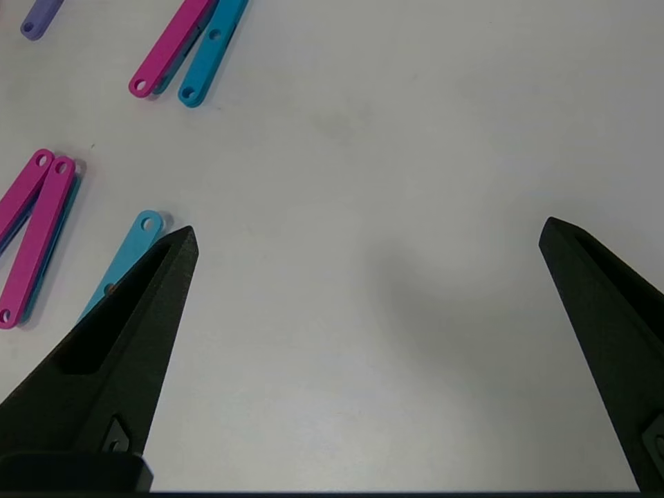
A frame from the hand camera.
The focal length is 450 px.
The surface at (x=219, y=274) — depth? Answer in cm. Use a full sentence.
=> Measured from the camera, the surface at (x=219, y=274) is 29.6 cm away.
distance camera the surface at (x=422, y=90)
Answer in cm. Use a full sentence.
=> In this image, the depth of the surface at (x=422, y=90) is roughly 30.1 cm.
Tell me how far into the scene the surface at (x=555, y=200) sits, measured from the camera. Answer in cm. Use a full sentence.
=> Measured from the camera, the surface at (x=555, y=200) is 26.5 cm away.
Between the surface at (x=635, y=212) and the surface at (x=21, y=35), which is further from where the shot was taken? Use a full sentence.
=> Between the surface at (x=635, y=212) and the surface at (x=21, y=35), the one that lies farther from the camera is the surface at (x=21, y=35).
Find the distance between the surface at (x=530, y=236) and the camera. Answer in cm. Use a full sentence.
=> Relative to the camera, the surface at (x=530, y=236) sits at a depth of 26.2 cm.
